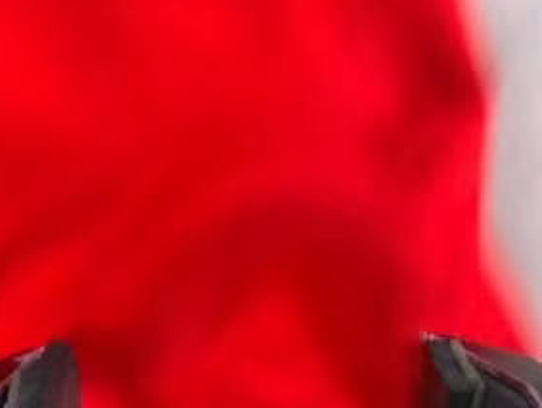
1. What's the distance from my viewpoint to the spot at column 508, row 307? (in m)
I'd say 0.119 metres.
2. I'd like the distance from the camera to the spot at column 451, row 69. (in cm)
Somewhere near 12.5 centimetres.
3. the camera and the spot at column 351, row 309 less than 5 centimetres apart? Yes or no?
no
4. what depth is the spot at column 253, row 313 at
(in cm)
Maybe 10.2 centimetres.
